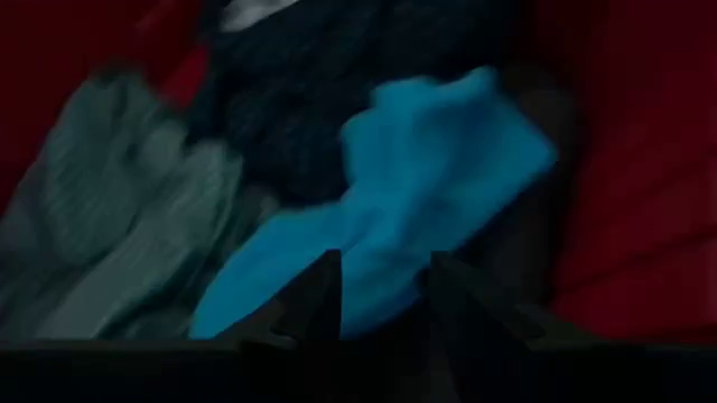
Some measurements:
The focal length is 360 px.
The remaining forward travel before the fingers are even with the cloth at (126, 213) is 0.139m.
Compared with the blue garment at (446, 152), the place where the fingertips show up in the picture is lower.
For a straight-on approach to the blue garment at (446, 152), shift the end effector 0.030m to the right and 0.020m up.
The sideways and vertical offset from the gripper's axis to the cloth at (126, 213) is 0.176m to the left and 0.036m down.
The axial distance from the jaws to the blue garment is 0.075m.
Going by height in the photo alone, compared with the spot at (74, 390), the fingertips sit higher.
